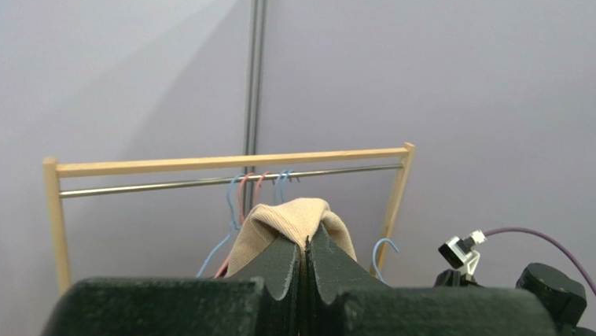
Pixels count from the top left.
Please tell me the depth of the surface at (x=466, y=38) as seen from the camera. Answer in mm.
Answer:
approximately 669 mm
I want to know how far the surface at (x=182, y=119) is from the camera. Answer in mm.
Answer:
approximately 795 mm
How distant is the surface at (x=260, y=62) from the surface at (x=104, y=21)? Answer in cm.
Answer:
approximately 38.0 cm
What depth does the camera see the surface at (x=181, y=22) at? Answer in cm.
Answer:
approximately 73.6 cm
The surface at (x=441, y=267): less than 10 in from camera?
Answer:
no
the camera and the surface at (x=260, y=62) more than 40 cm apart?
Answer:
yes
